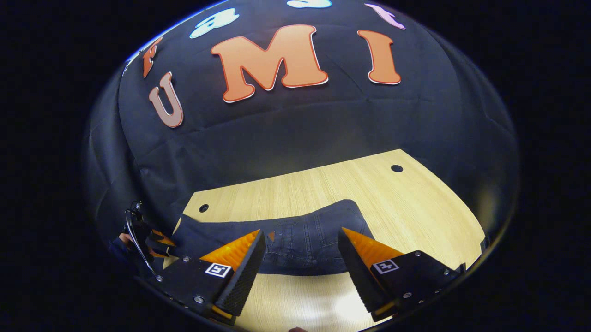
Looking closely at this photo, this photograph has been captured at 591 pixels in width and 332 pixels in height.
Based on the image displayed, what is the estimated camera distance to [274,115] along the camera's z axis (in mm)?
469

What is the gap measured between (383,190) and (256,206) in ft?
1.422

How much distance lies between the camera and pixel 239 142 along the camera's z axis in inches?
20.72

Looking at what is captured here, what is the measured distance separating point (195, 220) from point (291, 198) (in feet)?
1.369

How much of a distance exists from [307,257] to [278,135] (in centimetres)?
44.5

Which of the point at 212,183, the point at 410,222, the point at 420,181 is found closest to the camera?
the point at 410,222

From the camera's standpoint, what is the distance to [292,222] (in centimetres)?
35.5

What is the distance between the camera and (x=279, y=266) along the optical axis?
254mm

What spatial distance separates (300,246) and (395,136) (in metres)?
0.624

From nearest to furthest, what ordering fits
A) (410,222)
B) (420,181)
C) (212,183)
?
(410,222) < (420,181) < (212,183)

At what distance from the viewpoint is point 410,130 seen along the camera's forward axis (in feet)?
1.700

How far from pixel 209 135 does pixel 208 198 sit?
12.95 inches

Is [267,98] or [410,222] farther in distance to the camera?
[267,98]

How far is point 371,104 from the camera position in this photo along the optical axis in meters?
0.446

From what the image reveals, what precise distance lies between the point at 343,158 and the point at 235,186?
0.501 metres

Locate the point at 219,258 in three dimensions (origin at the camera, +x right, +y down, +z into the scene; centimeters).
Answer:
(-6.1, 7.9, 8.4)

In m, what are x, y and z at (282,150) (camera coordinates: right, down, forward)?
(-0.053, -0.084, 0.564)

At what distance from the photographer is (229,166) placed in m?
0.599

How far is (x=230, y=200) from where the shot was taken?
0.546 metres

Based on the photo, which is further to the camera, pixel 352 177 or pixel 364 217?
pixel 352 177

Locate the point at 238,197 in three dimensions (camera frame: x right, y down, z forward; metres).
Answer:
(-0.234, 0.126, 0.559)

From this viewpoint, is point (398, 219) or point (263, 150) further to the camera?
point (263, 150)

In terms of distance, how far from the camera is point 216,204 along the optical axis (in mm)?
539
